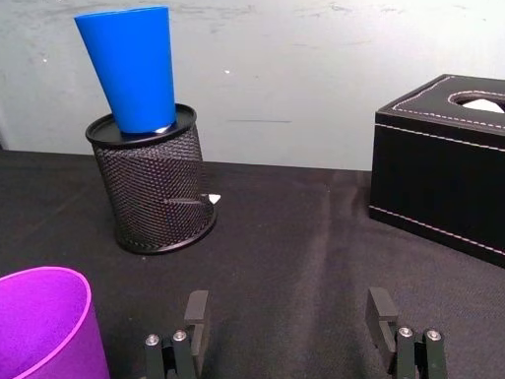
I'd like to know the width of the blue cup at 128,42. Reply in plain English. Measured across, the blue cup at 128,42 comes to 2.0 in.
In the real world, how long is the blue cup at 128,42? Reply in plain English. The estimated length of the blue cup at 128,42 is 3.3 in.
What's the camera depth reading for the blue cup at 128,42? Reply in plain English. Measured from the camera, the blue cup at 128,42 is 9.7 in away.
